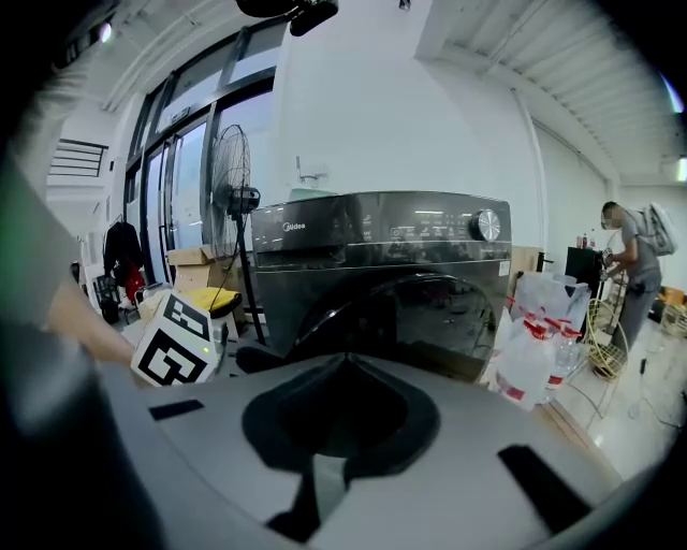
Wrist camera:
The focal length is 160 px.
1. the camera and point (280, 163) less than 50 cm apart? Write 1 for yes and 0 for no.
0
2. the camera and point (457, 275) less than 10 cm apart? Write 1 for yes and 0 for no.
0
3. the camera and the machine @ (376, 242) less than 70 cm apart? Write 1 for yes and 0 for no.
1
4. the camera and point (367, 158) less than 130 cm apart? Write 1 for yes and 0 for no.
1
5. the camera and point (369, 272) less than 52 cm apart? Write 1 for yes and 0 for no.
1
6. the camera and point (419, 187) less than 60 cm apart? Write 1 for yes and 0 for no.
0
